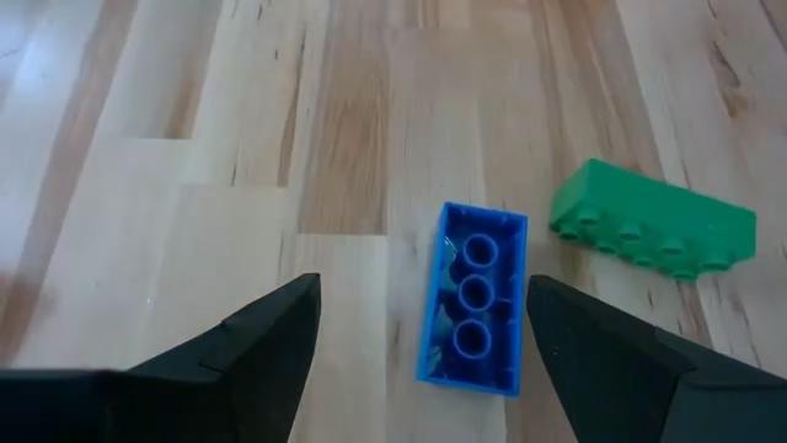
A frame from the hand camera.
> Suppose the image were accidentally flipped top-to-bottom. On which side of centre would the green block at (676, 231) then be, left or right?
right
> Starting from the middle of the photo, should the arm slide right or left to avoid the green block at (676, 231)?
left
